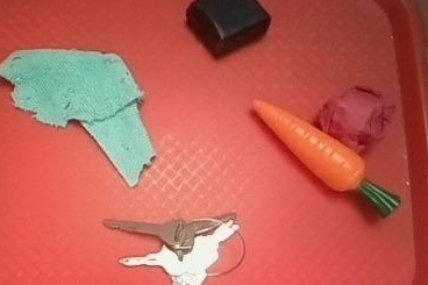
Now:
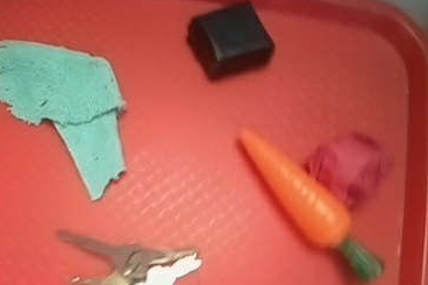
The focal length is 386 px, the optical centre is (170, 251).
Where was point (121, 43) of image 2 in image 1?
[127, 36]
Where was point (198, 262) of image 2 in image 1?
[236, 225]
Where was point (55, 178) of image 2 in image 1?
[92, 173]
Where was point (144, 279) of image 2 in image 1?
[191, 250]
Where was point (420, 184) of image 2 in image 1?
[418, 122]
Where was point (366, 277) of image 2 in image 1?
[385, 212]
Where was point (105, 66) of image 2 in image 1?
[118, 61]
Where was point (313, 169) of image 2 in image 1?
[324, 125]
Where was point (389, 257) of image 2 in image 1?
[401, 191]
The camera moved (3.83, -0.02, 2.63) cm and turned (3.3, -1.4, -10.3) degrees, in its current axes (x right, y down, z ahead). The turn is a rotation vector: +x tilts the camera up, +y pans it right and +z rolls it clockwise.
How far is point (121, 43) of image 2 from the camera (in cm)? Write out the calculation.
In image 1: (127, 36)
Lens distortion: too large to triangulate
Depth ~ 27.7 cm
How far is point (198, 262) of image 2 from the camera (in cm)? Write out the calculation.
In image 1: (236, 225)
Lens distortion: small
Without the rotation = (236, 225) rotated by (-3.3, 1.4, 10.3) degrees = (247, 260)
Parallax in x = 247 - 198 = 49 px
Pixels from centre = 247 - 170 = 77 px
Depth = (focal length * move right - pixels from centre * move ahead) / parallax = (386 * 3.83 - 77 * 2.63) / 49 = (1478.38 - 202.51) / 49 = 1275.87 / 49 = 26.0 cm
